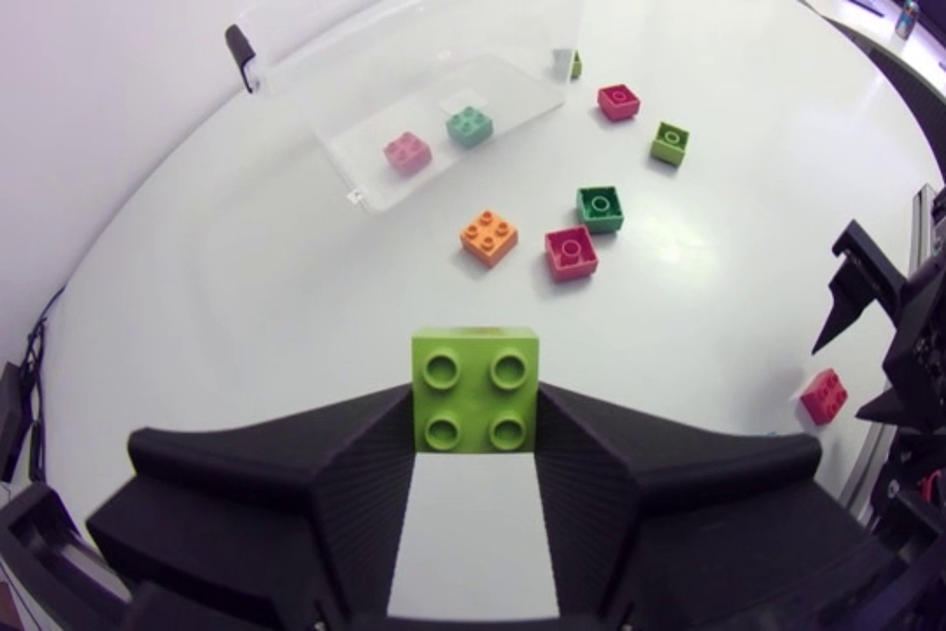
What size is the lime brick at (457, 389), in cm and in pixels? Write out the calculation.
True size: about 3.1 cm
Edges: (412, 389), (536, 389)
Size in pixels = 536 - 412 = 124 px
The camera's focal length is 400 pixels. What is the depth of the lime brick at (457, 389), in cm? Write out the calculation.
Depth = focal length * true size / size in pixels = 400 * 3.1 / 124 = 10.0 cm
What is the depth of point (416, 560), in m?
0.220
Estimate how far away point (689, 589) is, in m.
0.029
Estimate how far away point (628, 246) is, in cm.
29.6
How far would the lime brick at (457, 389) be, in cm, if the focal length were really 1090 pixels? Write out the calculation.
Depth = focal length * true size / size in pixels = 1090 * 3.1 / 124 = 27.2 cm
